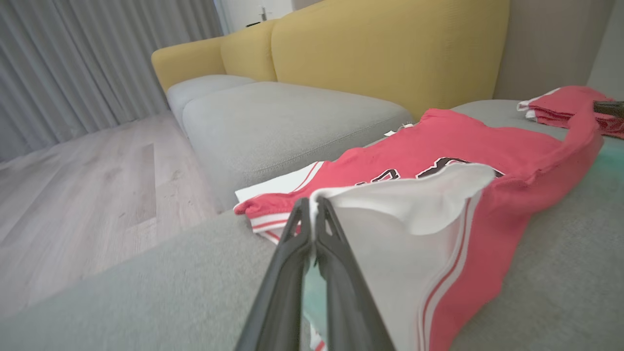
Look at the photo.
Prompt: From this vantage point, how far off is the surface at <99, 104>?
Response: Approximately 8.4 ft.

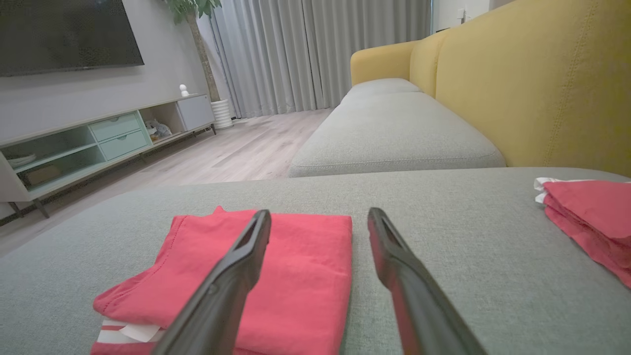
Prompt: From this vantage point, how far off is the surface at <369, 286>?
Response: Approximately 0.7 ft.

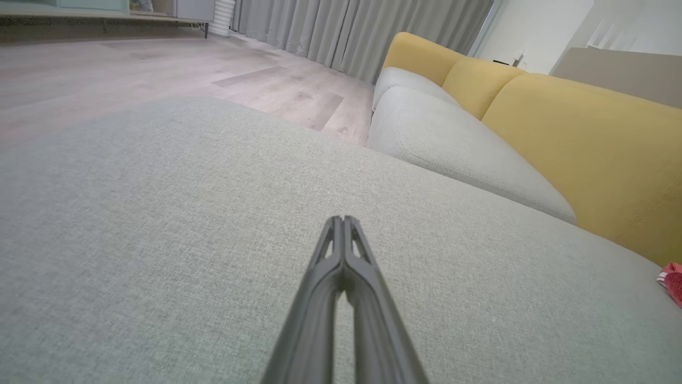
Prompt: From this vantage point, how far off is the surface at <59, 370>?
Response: Approximately 0.3 ft.

